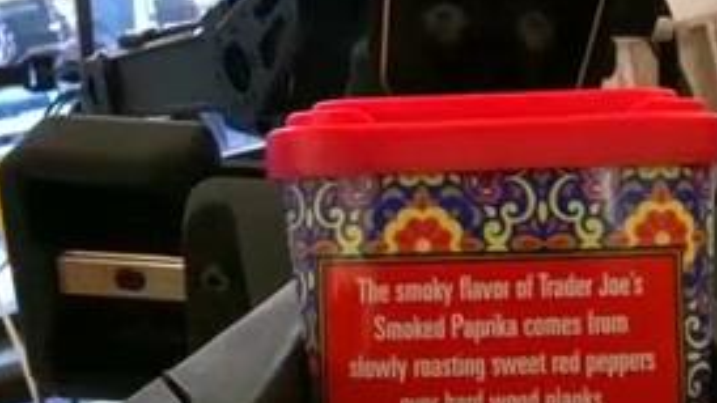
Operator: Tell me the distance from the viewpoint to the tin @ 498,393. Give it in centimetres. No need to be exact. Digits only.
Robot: 8
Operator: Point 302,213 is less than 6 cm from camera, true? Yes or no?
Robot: No.
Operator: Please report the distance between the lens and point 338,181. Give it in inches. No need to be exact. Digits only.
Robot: 3
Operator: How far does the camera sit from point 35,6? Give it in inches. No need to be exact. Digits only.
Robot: 118
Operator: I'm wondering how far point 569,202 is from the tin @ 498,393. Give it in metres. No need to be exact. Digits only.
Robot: 0.02
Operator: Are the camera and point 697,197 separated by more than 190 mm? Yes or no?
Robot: No.
